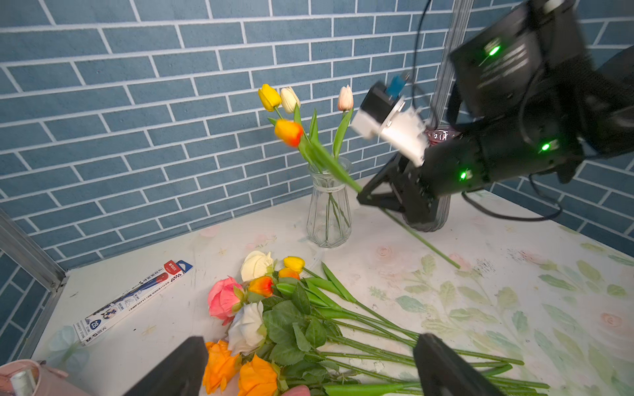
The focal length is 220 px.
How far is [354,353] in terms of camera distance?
349mm

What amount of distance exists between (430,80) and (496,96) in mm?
728

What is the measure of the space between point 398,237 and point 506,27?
43.9cm

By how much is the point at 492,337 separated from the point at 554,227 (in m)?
0.39

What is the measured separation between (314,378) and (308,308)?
0.08 m

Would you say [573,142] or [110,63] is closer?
[573,142]

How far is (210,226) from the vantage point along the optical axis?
1.989 ft

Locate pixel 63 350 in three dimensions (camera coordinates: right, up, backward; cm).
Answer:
(-41.4, -21.5, -36.9)

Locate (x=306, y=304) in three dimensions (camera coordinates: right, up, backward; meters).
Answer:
(-0.005, -0.134, -0.343)

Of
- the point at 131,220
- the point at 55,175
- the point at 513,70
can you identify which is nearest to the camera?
the point at 513,70

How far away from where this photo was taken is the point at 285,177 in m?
0.68

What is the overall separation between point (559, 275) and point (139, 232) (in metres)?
0.94

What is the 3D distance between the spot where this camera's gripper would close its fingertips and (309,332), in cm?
27.5

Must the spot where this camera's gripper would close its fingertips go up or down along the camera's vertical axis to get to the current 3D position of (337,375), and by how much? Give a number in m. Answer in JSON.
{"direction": "down", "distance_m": 0.169}

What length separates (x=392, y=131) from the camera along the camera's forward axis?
9.31 inches

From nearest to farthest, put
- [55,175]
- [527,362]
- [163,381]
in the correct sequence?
[163,381]
[527,362]
[55,175]

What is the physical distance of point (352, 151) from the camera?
29.41 inches

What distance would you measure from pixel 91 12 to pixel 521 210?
1001 millimetres

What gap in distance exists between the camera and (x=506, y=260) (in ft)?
1.56

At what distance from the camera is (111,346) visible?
0.38 metres

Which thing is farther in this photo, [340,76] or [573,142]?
[340,76]

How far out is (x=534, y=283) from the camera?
0.43 m

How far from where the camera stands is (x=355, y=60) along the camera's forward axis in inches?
23.72

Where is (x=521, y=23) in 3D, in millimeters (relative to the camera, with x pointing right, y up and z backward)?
(134, 113, -141)

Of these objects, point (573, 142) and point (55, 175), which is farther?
point (55, 175)

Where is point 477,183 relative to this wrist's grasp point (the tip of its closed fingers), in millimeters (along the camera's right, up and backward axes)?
(157, 76, -112)

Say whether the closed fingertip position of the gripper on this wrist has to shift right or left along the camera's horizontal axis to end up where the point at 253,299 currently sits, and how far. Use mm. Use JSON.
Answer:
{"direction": "left", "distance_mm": 93}
